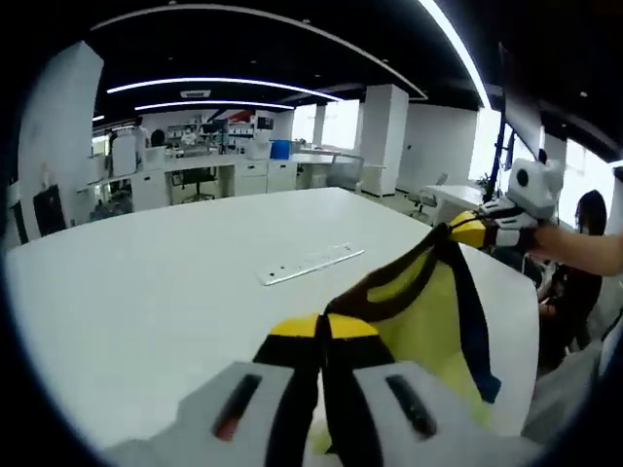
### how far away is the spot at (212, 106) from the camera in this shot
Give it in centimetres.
Roughly 530.5cm.

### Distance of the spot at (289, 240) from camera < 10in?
no

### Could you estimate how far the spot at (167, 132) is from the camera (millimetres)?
Roughly 4192mm from the viewpoint.

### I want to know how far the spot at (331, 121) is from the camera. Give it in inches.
Looks like 238.4in.

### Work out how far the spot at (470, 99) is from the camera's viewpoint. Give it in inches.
About 122.4in from the camera.

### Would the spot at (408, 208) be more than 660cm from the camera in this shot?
no

